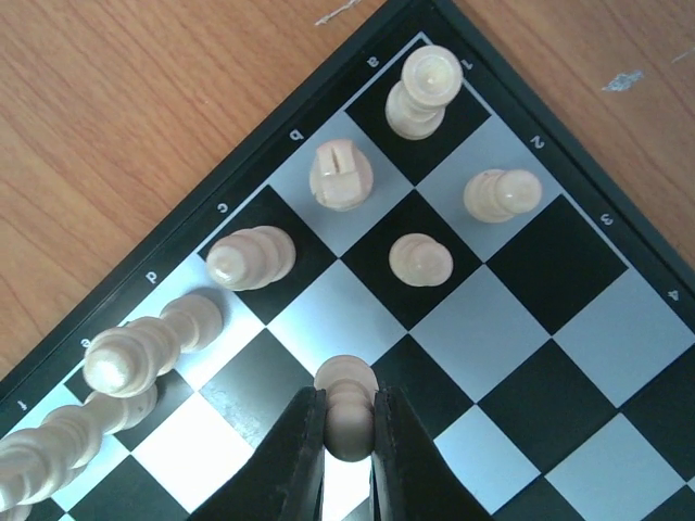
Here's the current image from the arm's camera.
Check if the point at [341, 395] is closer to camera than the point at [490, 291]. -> Yes
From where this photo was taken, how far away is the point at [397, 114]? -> 11.8cm
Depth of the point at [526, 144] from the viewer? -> 12.7cm
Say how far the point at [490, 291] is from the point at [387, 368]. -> 4.0cm
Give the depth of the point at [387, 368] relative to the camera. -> 13.4cm
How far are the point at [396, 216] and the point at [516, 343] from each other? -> 5.4cm
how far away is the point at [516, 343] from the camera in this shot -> 13.2cm
